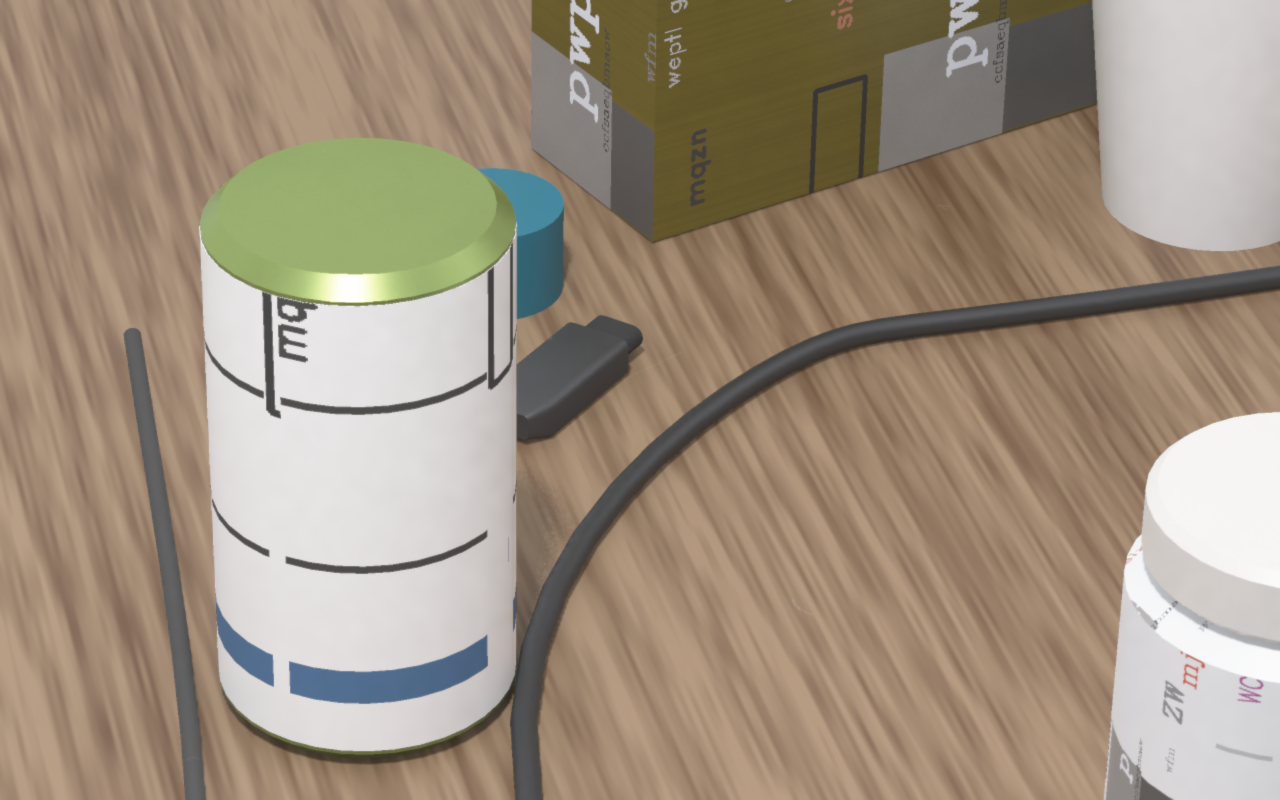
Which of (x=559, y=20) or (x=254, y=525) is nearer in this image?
(x=254, y=525)

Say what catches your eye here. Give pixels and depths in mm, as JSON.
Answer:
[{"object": "plug", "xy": [571, 373], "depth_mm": 1068}]

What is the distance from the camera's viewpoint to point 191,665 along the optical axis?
3.198ft

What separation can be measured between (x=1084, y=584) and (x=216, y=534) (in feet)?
0.679

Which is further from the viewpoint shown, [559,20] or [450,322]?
[559,20]

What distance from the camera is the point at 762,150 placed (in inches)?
45.25

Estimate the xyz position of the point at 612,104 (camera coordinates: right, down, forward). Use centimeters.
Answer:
(-0.7, -7.7, 114.0)

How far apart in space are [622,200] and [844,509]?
0.481 ft

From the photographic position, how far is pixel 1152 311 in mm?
1118

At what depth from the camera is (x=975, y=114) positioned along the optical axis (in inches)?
46.74

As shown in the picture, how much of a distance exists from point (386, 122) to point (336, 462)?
11.98 inches

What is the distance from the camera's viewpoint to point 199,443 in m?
1.058

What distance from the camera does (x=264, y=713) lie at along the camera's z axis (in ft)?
3.116

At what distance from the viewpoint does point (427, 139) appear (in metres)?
1.190

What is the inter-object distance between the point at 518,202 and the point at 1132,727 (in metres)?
0.364

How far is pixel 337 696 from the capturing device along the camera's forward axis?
93.8 centimetres

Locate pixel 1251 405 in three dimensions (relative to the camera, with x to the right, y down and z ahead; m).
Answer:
(0.151, 0.001, 1.081)

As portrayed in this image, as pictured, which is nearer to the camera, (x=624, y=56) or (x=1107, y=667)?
(x=1107, y=667)
